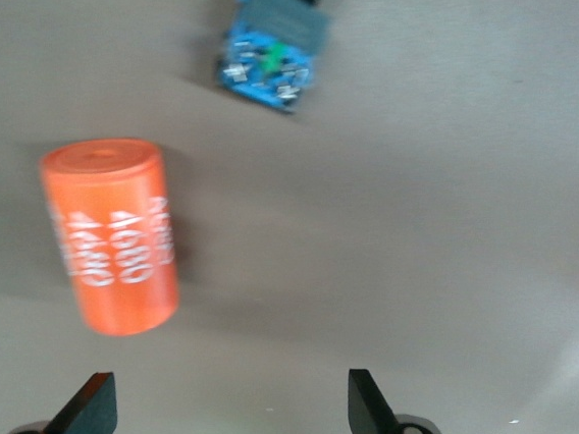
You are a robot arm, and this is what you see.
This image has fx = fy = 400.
Q1. In your own frame, how far and which ways do you need to move to touch the orange cylinder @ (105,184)? Measure in centimetres. No need to be exact. Use a full sentence.
A1. For the jaws to reach the orange cylinder, they need to travel 5 cm left, 8 cm up and 1 cm back.

